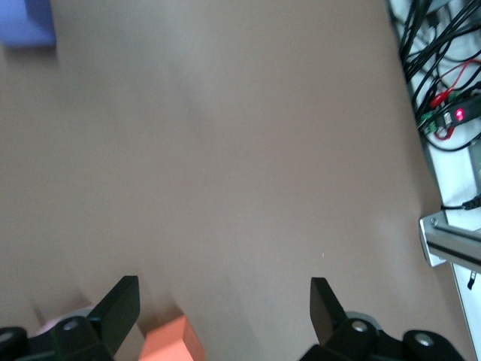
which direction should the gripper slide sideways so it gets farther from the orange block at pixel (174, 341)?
right
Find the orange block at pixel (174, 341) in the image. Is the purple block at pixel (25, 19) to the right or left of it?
left
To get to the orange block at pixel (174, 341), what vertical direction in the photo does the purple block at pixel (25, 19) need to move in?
down
